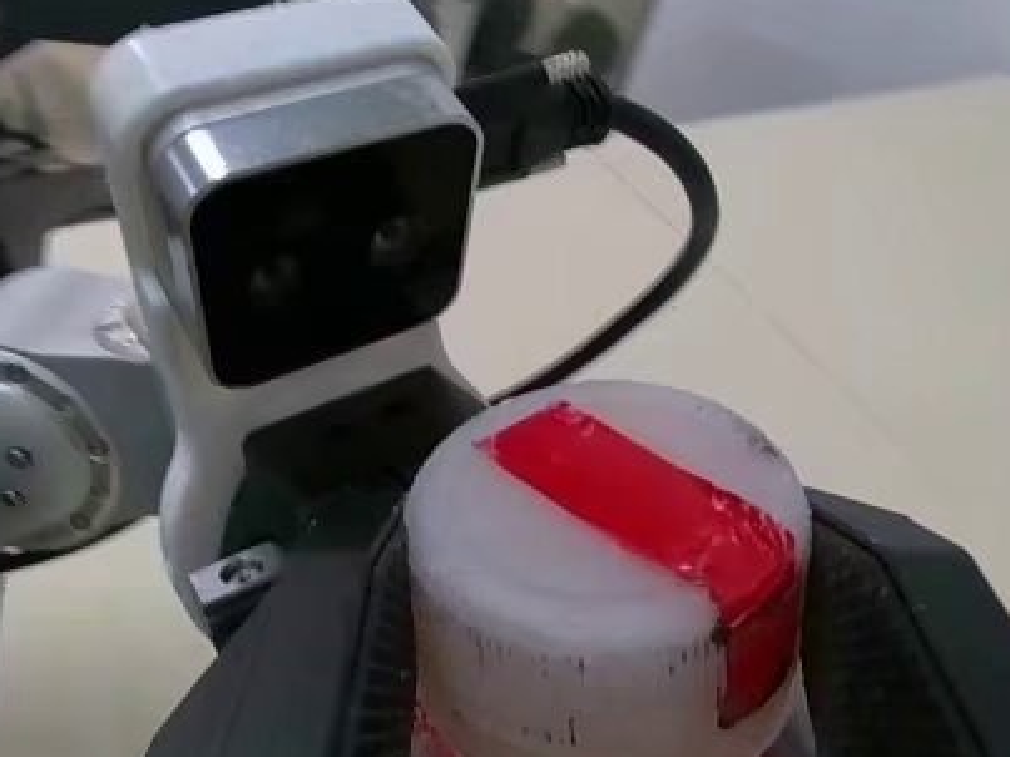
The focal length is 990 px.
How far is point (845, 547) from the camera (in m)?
0.082
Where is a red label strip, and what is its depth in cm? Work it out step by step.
Location: (652, 507)
Edge pixels: (556, 401), (788, 665)
Apparent size = √((788 - 556)² + (665 - 401)²) = 351 px
Actual size ≈ 3.4 cm
Depth = focal length · actual size / apparent size = 990 · 3.4 / 351 = 9.6 cm
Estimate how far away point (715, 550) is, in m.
0.084
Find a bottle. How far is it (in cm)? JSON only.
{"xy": [607, 532], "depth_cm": 8.7}
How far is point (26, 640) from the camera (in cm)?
35.5
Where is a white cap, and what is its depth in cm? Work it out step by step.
Location: (570, 652)
Edge pixels: (414, 596), (800, 596)
Apparent size = 800 - 414 = 386 px
Actual size ≈ 3.3 cm
Depth = focal length · actual size / apparent size = 990 · 3.3 / 386 = 8.5 cm
